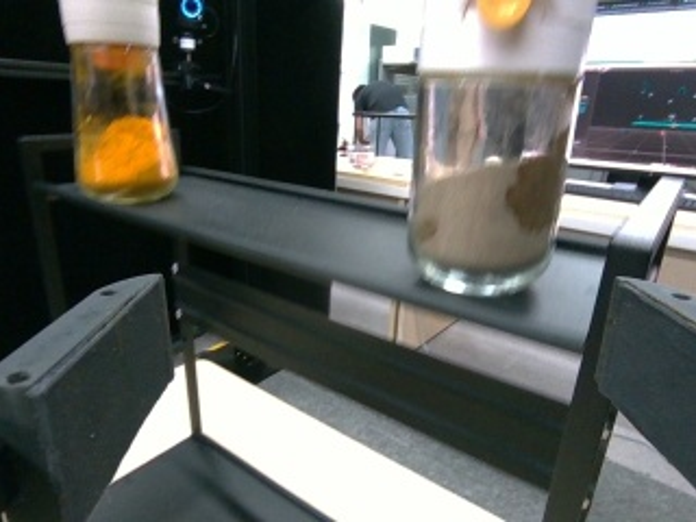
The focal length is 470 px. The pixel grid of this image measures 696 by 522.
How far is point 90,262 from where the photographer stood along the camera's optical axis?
1152 mm

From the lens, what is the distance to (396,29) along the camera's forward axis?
490.5cm

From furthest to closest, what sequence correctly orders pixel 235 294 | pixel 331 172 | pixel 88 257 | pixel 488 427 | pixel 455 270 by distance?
pixel 331 172, pixel 88 257, pixel 235 294, pixel 488 427, pixel 455 270

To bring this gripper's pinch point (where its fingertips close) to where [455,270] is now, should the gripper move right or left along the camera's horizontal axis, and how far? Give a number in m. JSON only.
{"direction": "right", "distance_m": 0.038}

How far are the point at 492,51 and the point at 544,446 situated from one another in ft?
0.606

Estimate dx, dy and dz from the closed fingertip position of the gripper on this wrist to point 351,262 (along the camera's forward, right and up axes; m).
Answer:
(0.108, -0.005, 0.008)

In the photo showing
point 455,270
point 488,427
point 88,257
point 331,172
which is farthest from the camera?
point 331,172

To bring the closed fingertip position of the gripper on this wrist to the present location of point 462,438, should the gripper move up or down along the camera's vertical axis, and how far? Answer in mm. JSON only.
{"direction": "down", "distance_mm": 89}

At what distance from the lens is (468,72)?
0.176 metres

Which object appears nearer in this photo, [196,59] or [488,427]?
[488,427]

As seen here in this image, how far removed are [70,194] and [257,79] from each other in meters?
1.126

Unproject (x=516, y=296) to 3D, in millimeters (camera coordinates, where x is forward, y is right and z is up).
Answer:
(200, 71, -15)

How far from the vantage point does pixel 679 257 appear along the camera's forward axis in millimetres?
1149

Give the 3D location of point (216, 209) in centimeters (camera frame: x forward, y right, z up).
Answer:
(29.3, -8.2, 3.2)

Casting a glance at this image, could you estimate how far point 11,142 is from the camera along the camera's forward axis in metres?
1.020

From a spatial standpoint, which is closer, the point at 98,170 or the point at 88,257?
the point at 98,170

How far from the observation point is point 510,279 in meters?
0.198

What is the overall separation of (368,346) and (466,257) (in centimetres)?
12.0

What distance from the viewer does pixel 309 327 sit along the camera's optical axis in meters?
0.324

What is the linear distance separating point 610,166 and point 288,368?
1.814 meters

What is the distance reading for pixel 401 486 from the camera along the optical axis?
453 mm

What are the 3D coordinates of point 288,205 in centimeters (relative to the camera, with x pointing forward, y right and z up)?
(30.8, -3.9, 3.6)

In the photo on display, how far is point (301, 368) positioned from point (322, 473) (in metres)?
0.182

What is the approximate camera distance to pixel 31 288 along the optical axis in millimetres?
1104

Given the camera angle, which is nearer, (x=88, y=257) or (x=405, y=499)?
(x=405, y=499)

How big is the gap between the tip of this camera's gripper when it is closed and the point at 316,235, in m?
0.144

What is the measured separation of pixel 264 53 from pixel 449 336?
136.6cm
